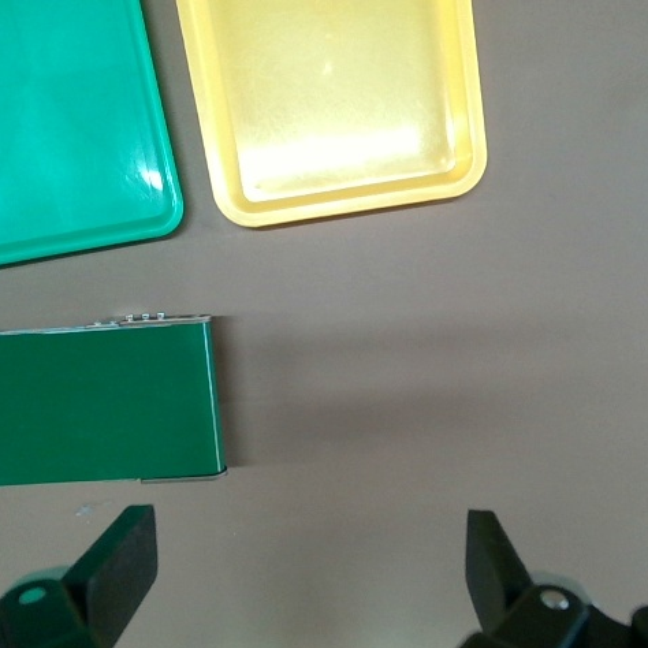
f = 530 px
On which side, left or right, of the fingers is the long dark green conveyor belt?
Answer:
left
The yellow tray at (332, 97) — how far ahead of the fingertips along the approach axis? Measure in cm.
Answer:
37.8
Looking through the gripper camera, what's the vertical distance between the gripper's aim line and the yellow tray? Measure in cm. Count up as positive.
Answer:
24.3
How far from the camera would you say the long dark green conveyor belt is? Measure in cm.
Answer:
49.8
